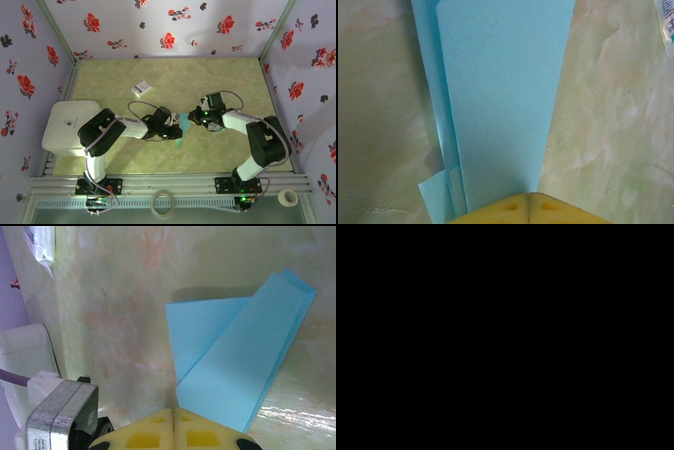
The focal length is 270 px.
1. Can you confirm the jaws are lined up with the paper near (506, 78) to within 2 centimetres? Reply YES or NO.
NO
2. How far apart are the jaw tips and the small printed card near (671, 2)?
15 centimetres
